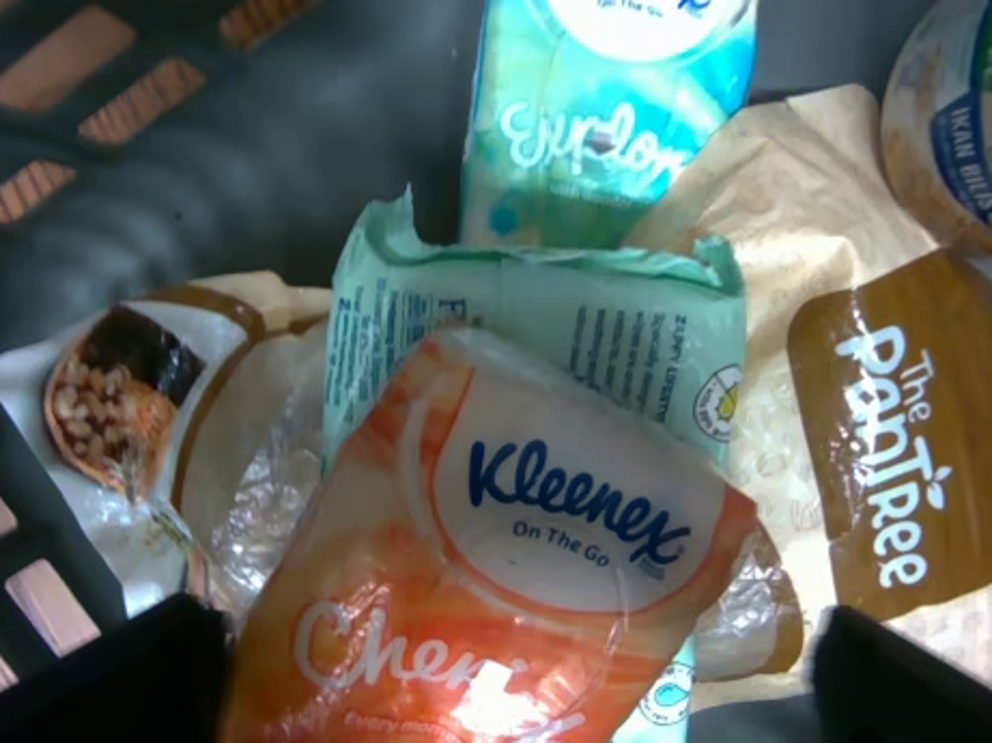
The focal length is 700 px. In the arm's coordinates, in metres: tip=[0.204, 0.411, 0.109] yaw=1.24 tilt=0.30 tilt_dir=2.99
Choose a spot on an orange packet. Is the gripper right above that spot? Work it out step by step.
Orange packet: at (506, 563)
Where the gripper would land: (506, 637)
Error right in the image ≈ 0.001 m
Error up in the image ≈ 0.016 m
Image right, in the arm's axes = (cos(yaw), sin(yaw)) = (cos(1.24), sin(1.24)) = (0.325, 0.946)
Image up, in the arm's axes = (-sin(yaw), cos(yaw)) = (-0.946, 0.325)
Move = error right × image right + error up × image up = 0.001 × (0.325, 0.946) + 0.016 × (-0.946, 0.325) = (-0.015, 0.006) m
Goal = tip + move = (0.204, 0.411) + (-0.015, 0.006) = (0.189, 0.417) m
Length of the move = √((-0.015)² + 0.006²) = 0.016 m
Lined up (within 0.02 m)? 0.016 < 0.02, so yes
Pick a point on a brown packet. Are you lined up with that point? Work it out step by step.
Brown packet: at (909, 461)
Where the gripper would land: (506, 637)
Error right in the image ≈ 0.075 m
Error up in the image ≈ 0.014 m
Image right, in the arm's axes = (cos(yaw), sin(yaw)) = (cos(1.24), sin(1.24)) = (0.325, 0.946)
Image up, in the arm's axes = (-sin(yaw), cos(yaw)) = (-0.946, 0.325)
Move = error right × image right + error up × image up = 0.075 × (0.325, 0.946) + 0.014 × (-0.946, 0.325) = (0.011, 0.075) m
Goal = tip + move = (0.204, 0.411) + (0.011, 0.075) = (0.215, 0.486) m
Length of the move = √(0.011² + 0.075²) = 0.076 m
Lined up (within 0.02 m)? 0.076 ≥ 0.02, so no
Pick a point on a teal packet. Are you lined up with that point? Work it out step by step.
Teal packet: at (627, 313)
Where the gripper would land: (506, 637)
Error right in the image ≈ 0.017 m
Error up in the image ≈ 0.043 m
Image right, in the arm's axes = (cos(yaw), sin(yaw)) = (cos(1.24), sin(1.24)) = (0.325, 0.946)
Image up, in the arm's axes = (-sin(yaw), cos(yaw)) = (-0.946, 0.325)
Move = error right × image right + error up × image up = 0.017 × (0.325, 0.946) + 0.043 × (-0.946, 0.325) = (-0.035, 0.030) m
Goal = tip + move = (0.204, 0.411) + (-0.035, 0.030) = (0.169, 0.441) m
Length of the move = √((-0.035)² + 0.030²) = 0.046 m
Lined up (within 0.02 m)? 0.046 ≥ 0.02, so no
